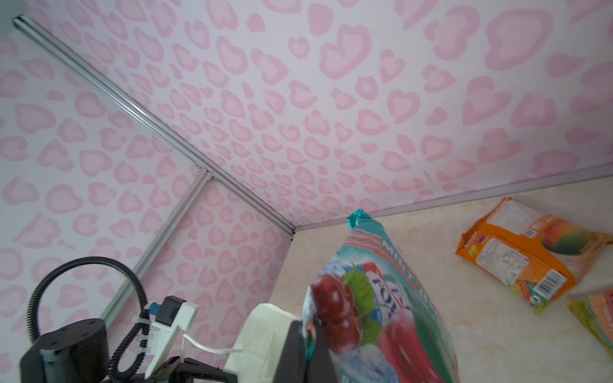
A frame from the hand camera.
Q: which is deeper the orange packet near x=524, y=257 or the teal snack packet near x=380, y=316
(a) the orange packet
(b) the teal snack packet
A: a
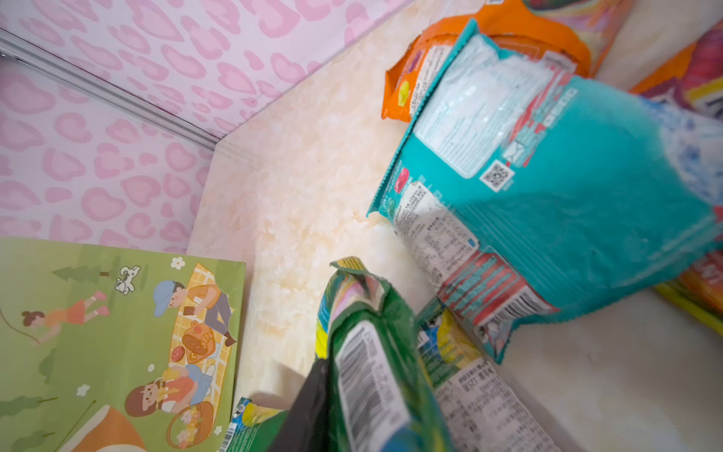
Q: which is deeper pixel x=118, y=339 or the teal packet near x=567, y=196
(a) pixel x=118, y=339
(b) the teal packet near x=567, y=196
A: a
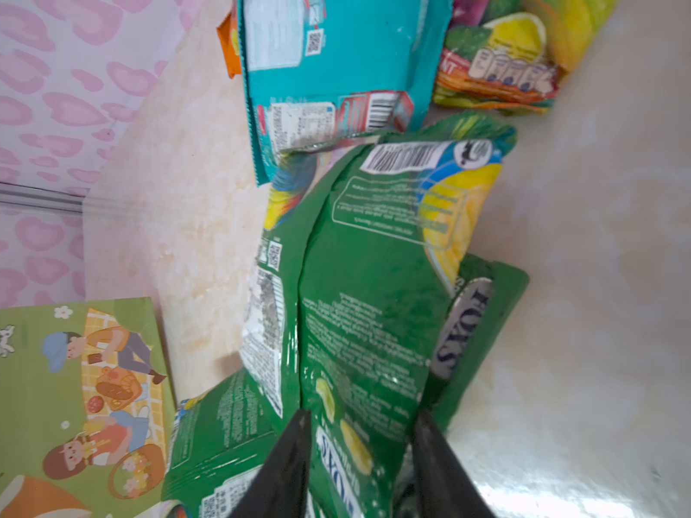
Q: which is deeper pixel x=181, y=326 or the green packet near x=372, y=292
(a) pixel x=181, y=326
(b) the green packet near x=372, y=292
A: a
